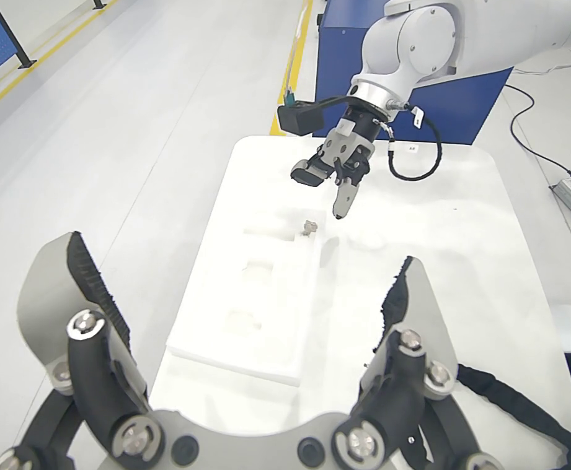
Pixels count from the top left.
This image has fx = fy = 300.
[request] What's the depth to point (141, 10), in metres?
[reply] I'd estimate 3.13 m.
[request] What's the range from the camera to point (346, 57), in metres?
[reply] Looks like 0.68 m.
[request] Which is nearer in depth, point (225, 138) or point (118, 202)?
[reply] Looks like point (118, 202).
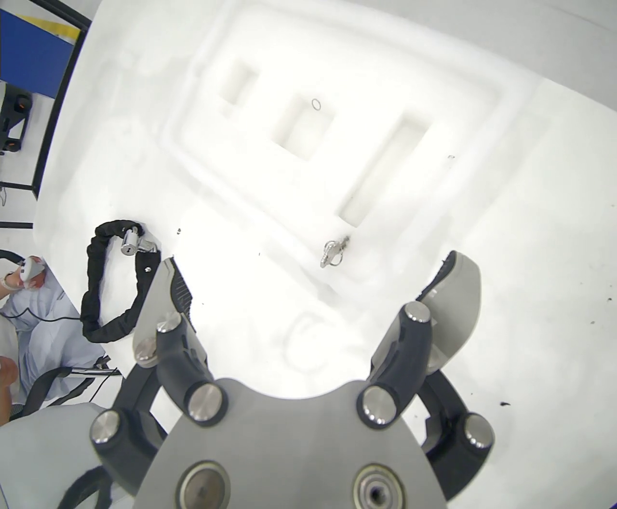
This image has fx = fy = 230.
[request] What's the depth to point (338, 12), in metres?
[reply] I'd estimate 0.19 m.
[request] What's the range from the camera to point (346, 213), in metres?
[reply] Looks like 0.21 m.
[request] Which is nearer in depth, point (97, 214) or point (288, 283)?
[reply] Looks like point (288, 283).
